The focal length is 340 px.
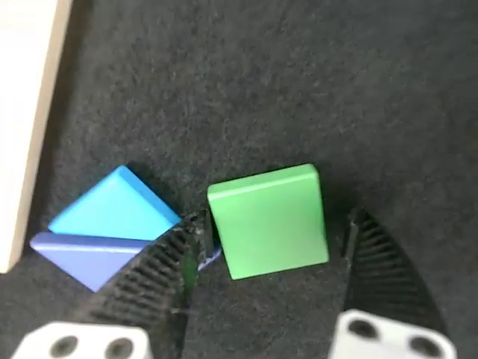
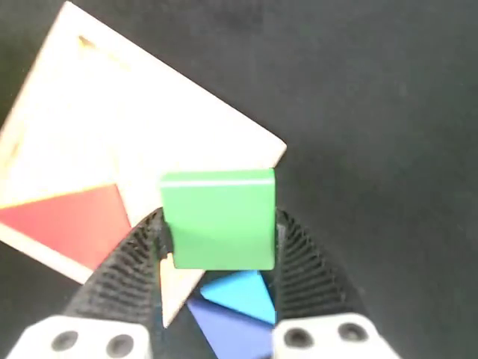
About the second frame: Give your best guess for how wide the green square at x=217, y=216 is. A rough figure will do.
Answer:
4 cm
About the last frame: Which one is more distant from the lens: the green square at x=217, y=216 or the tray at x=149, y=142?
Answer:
The tray is the more distant one.
